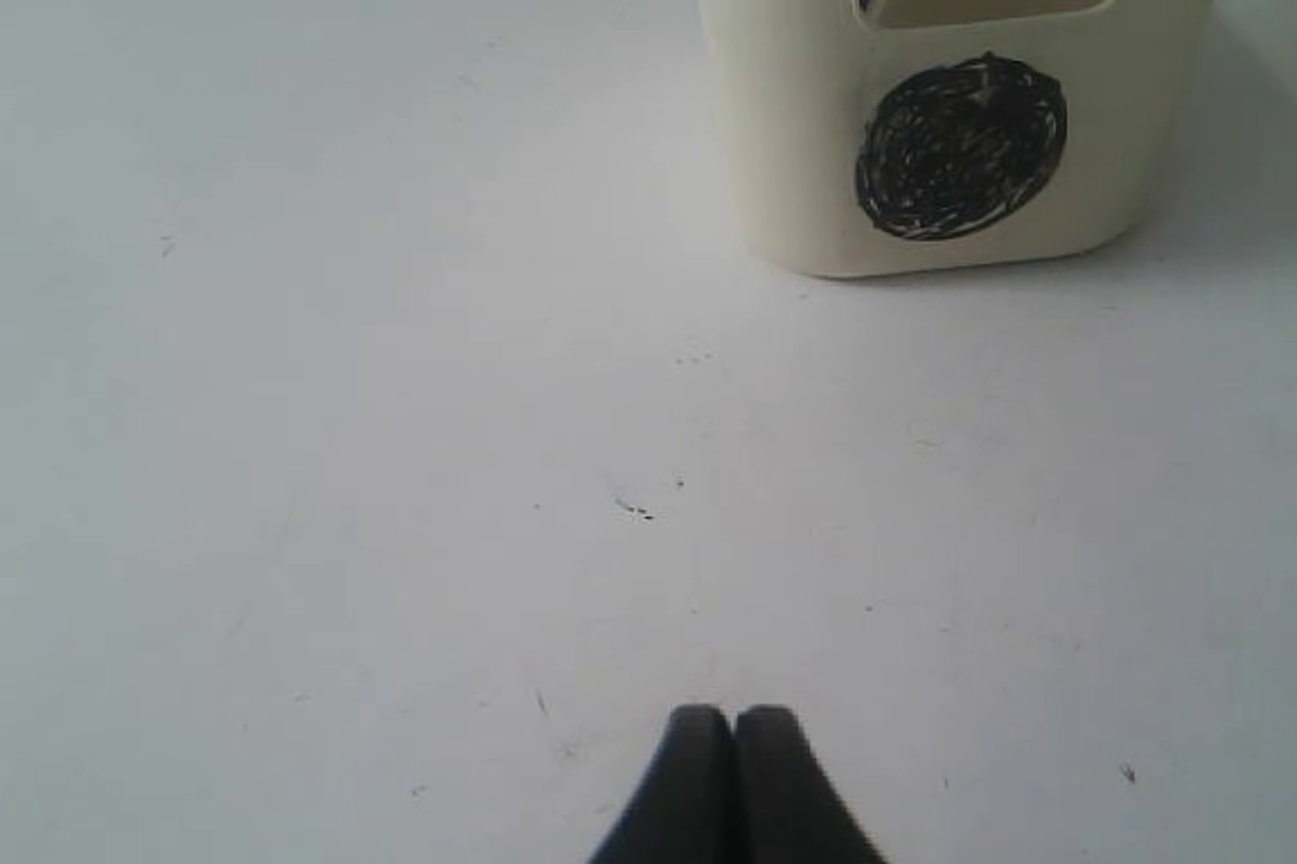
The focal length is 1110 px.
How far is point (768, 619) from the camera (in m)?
0.288
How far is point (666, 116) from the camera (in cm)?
50.7
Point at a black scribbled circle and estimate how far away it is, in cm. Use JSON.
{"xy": [962, 147], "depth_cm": 35.1}
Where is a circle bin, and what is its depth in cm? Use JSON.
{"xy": [907, 134], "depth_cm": 34.7}
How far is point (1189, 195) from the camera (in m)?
0.428
